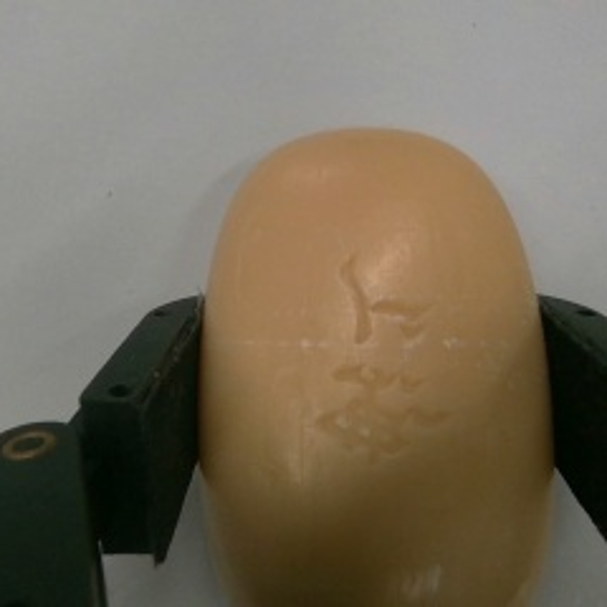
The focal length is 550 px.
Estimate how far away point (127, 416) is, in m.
0.07
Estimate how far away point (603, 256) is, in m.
0.11
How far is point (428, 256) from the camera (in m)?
0.08
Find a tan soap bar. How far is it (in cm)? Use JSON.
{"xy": [378, 461], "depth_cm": 6.9}
